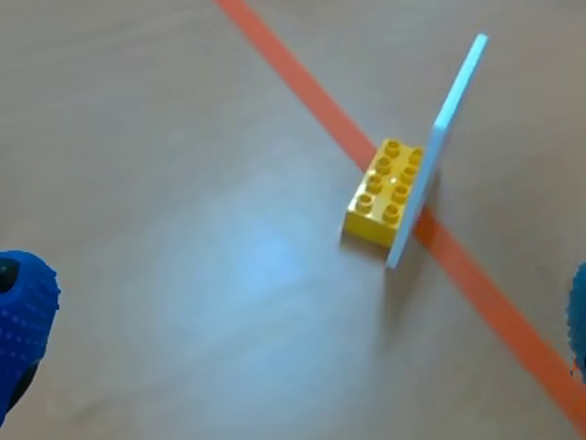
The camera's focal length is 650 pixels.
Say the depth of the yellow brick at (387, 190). roughly 0.371 m
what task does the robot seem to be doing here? It looks like the gripper is open and approaching a toy block and a thin light-blue panel, probably to pick one up, though the exact goal isn't clear.
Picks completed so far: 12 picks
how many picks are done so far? 12 picks
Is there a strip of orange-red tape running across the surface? Yes, an orange-red strip runs diagonally across the surface.
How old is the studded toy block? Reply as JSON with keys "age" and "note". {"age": null, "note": "can't tell from the photo"}
